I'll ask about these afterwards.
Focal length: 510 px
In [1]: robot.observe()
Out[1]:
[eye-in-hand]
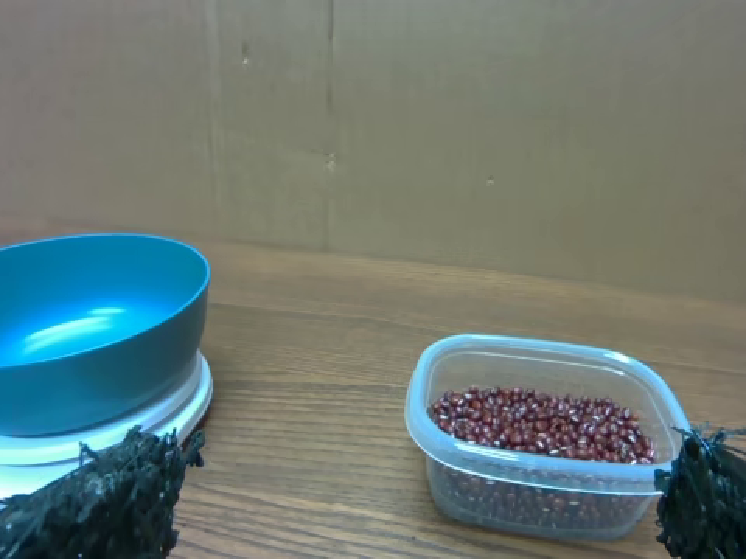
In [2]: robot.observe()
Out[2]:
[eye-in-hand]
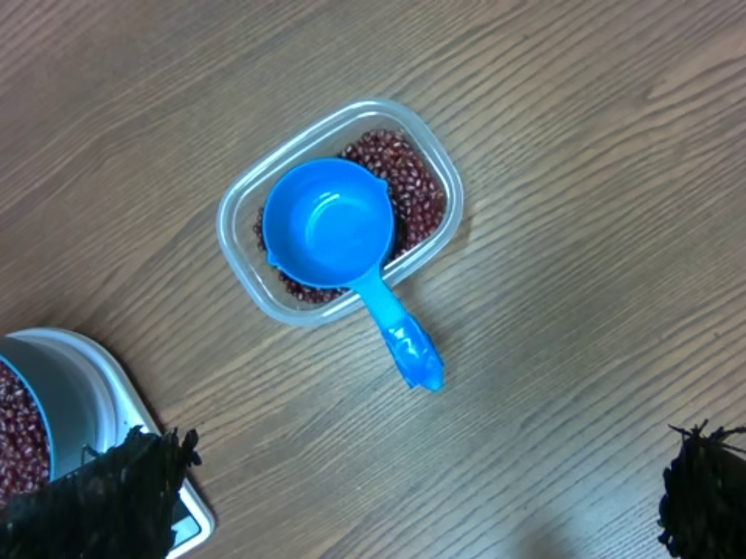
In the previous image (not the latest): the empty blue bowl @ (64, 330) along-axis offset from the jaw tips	10 inches
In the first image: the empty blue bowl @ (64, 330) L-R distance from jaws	Left 11 inches
